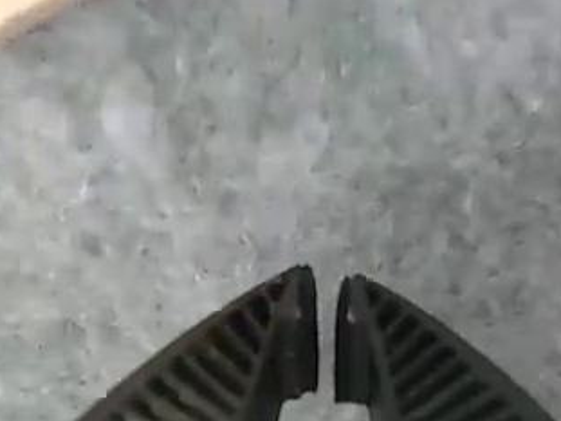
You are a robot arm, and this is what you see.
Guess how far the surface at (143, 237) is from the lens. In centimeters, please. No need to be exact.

Close to 14 centimeters.

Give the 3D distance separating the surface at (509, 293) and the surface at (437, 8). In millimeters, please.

Somewhere around 52 millimeters.

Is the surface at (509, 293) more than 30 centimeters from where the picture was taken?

no

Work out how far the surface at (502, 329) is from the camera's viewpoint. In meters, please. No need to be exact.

Roughly 0.14 meters from the viewpoint.

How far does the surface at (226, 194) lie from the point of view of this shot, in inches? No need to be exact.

It's roughly 6 inches from the lens.

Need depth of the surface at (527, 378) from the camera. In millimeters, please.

I'd say 142 millimeters.

